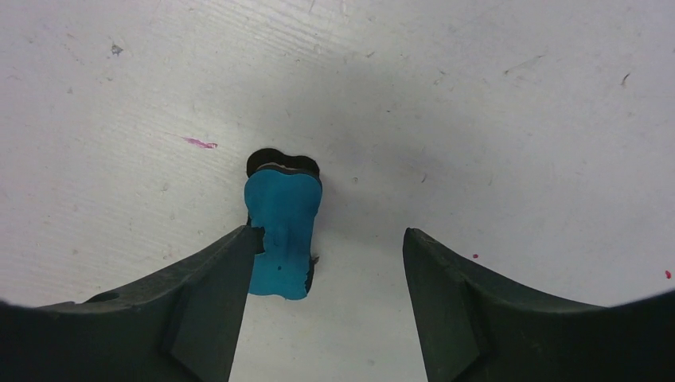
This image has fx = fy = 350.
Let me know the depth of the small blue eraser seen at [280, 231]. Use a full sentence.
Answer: From the viewpoint of this photo, the small blue eraser seen at [280, 231] is 17.4 cm away.
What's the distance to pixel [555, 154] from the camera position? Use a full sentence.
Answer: In this image, the depth of pixel [555, 154] is roughly 19.1 cm.
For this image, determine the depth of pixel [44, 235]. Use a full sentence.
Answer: From the viewpoint of this photo, pixel [44, 235] is 18.8 cm away.
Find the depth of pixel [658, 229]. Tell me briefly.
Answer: The camera's distance to pixel [658, 229] comes out to 21.1 cm.
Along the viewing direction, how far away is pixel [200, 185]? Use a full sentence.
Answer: Relative to the camera, pixel [200, 185] sits at a depth of 18.4 cm.
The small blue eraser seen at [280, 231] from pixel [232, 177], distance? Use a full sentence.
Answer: Between the small blue eraser seen at [280, 231] and pixel [232, 177], the distance is 4.0 cm.
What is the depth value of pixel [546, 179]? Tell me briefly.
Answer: Pixel [546, 179] appears at a camera distance of 19.5 cm.
